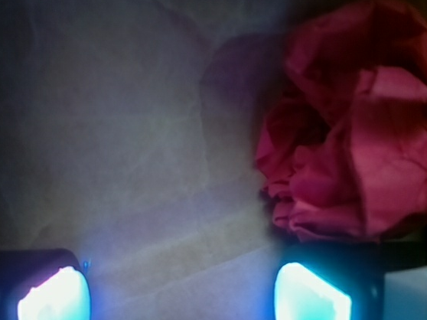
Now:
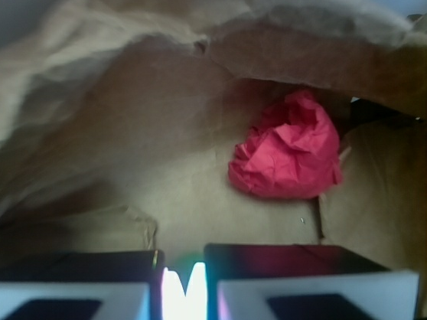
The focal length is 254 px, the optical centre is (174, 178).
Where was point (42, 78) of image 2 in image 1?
moved
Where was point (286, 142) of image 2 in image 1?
moved
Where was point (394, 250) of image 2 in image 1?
out of view
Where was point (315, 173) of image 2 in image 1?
moved
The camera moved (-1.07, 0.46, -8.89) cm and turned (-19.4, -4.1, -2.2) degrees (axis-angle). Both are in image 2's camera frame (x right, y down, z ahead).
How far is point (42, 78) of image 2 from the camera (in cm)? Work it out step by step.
Same point in image 1: it moved, so can't triangulate
Depth by eye ≈ 5.7 cm
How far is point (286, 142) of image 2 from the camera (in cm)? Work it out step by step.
Same point in image 1: it moved, so can't triangulate
Depth by eye ≈ 10.4 cm
